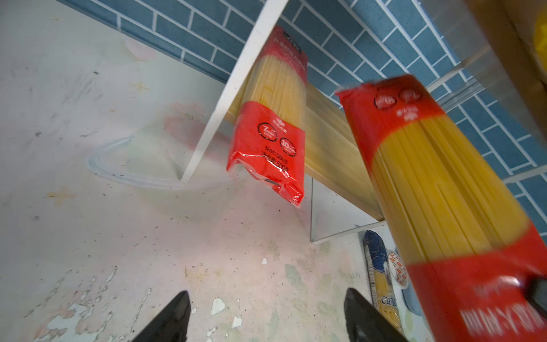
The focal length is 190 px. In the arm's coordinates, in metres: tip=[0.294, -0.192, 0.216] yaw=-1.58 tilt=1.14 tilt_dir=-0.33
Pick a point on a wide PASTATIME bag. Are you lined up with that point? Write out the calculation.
Wide PASTATIME bag: at (470, 244)
Spot straight below the gripper: (174, 306)
Offset right in the picture: about 0.115 m
Offset up in the picture: about 0.026 m
Picture right, in the arm's axes = (cos(yaw), sin(yaw)) = (cos(-1.58), sin(-1.58)) = (-0.009, -1.000)
Picture up, in the arm's axes = (-sin(yaw), cos(yaw)) = (1.000, -0.009)
Move = offset right * picture right + offset up * picture up = 0.115 * (-0.009, -1.000) + 0.026 * (1.000, -0.009) = (0.025, -0.115) m
New position = tip + move = (0.294, -0.192) + (0.025, -0.115) = (0.319, -0.307) m
Length of the move = sqrt(0.025^2 + (-0.115)^2) = 0.118 m
Lined up (within 0.02 m)? 0.118 >= 0.02, so no
